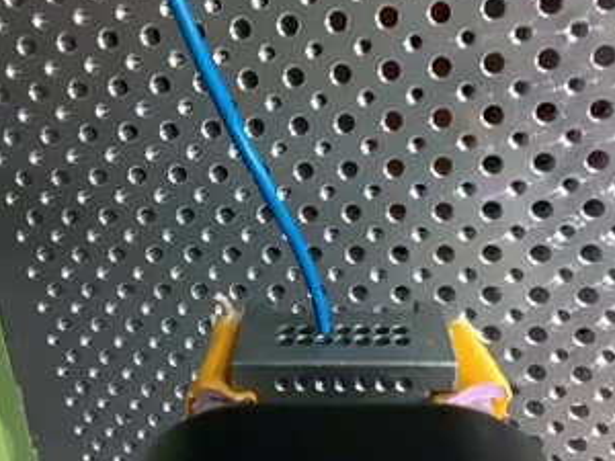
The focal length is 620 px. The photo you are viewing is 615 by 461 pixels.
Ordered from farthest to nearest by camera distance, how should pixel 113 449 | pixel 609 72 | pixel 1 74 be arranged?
1. pixel 113 449
2. pixel 1 74
3. pixel 609 72

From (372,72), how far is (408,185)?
0.163 feet

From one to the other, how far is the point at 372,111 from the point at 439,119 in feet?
0.09

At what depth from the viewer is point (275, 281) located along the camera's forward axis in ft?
0.98

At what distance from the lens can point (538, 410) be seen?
0.29 m

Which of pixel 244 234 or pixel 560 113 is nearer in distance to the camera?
pixel 560 113

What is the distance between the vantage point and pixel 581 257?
26.1 centimetres

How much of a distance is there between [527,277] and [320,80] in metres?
0.12

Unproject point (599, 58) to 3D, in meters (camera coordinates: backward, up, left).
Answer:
(-0.233, 0.065, -0.111)

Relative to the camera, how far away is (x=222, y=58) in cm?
26.8

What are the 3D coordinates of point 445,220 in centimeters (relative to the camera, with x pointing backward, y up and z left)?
(-26.9, 0.5, -6.1)

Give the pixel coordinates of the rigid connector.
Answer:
(345, 343)

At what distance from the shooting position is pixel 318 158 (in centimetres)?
27.1

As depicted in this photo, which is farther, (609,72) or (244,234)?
(244,234)

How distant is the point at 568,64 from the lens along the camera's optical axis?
0.769 ft

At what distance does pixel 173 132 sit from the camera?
0.29 metres

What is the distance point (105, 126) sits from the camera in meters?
0.29
